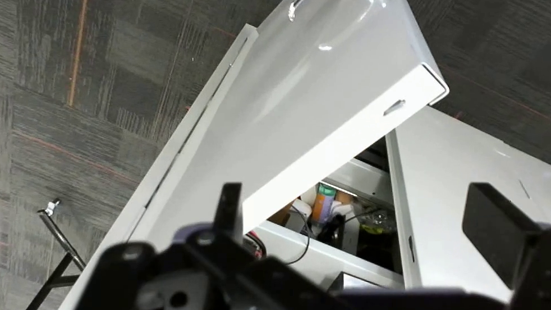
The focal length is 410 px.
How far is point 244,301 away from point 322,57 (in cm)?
34.6

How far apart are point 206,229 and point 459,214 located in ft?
2.954

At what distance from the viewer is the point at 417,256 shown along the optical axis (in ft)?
2.385

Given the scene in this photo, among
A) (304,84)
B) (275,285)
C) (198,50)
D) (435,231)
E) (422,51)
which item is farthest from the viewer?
(198,50)

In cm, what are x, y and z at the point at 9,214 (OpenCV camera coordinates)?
(-129.4, 29.1, 200.6)

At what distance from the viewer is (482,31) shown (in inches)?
48.56

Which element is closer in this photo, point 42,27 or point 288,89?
point 288,89

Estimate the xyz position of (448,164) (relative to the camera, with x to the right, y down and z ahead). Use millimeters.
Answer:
(451, 24, 1078)

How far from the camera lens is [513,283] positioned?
127 millimetres

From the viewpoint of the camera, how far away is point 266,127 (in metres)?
0.401

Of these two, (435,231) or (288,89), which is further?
(435,231)

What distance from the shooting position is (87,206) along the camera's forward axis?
6.226 ft

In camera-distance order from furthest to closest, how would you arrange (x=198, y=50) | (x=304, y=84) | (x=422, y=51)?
(x=198, y=50)
(x=304, y=84)
(x=422, y=51)

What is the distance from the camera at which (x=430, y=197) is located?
0.898m

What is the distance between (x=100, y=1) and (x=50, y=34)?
243mm

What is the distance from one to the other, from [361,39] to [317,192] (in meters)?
0.708

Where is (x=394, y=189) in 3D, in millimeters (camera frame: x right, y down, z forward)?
(258, 75, 898)

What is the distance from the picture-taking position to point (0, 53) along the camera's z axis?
149.0 cm

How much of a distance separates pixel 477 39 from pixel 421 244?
789 millimetres

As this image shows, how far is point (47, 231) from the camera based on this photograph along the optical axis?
2042 mm

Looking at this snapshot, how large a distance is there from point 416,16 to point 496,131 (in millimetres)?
512

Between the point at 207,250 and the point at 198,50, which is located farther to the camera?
the point at 198,50

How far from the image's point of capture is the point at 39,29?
4.654ft
